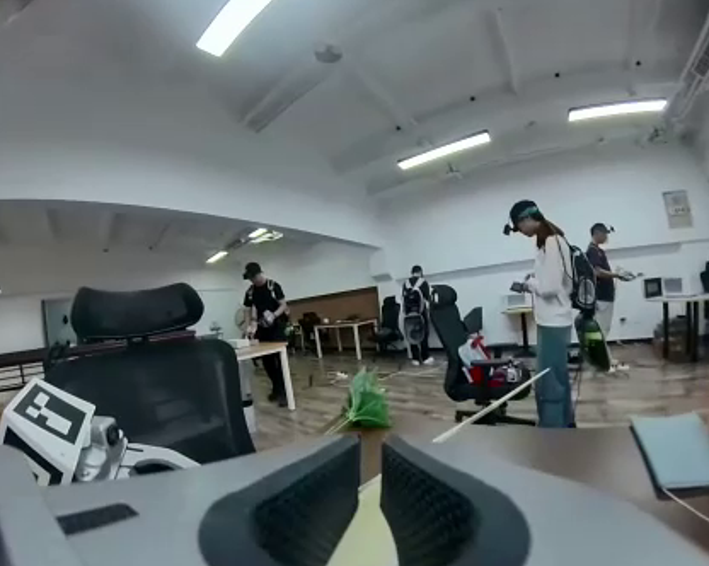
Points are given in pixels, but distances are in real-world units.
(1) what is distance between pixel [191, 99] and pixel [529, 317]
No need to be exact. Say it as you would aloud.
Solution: five hundred twenty-eight centimetres
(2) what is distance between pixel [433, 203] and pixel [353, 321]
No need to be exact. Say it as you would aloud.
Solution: two hundred seventy-eight centimetres
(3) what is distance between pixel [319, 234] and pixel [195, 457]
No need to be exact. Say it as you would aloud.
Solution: three hundred forty-four centimetres
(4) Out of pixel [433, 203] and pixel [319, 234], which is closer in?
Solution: pixel [319, 234]
